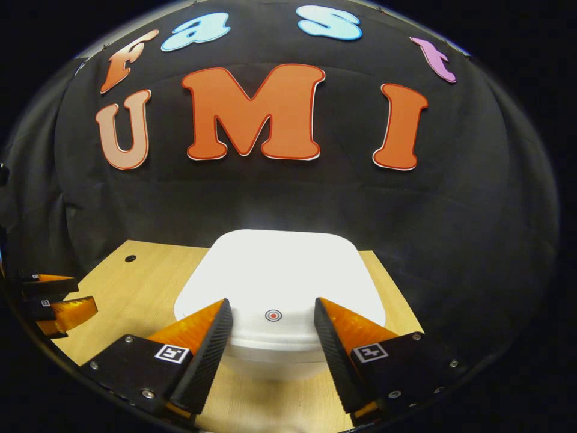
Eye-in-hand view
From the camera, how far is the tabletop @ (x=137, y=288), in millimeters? 465 mm.
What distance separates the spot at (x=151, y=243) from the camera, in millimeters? 728 mm.
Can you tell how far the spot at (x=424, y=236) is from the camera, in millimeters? 610 mm.
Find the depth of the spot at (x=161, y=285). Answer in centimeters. 51.4 cm.
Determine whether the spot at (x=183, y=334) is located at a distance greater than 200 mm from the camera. Nope.
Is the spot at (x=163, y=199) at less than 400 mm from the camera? Nope.
